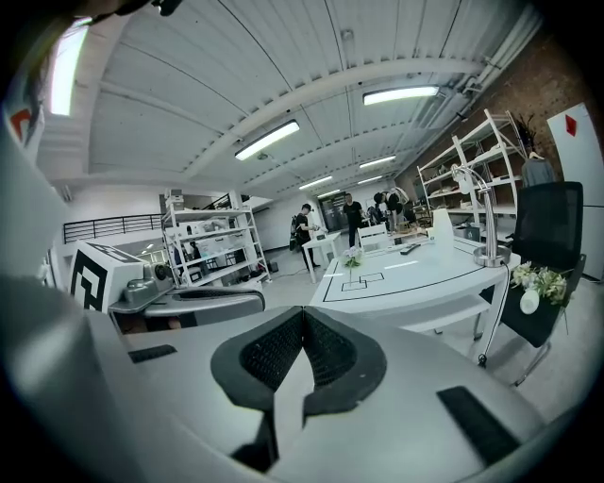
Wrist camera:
**Quick one: depth of the surface at (339, 141) in m?**
3.07 m

**What's the front-to-back distance from the surface at (308, 155) to the surface at (323, 203), relative to the camera in m?**
1.67 m

**which one is more distant the surface at (267, 228) or the surface at (274, 297)**
the surface at (267, 228)

**Need depth of the surface at (210, 166) from the camera. Report lengths in m.**
2.57 m

**i need the depth for the surface at (407, 146)
Report lengths in m.**
3.62 m

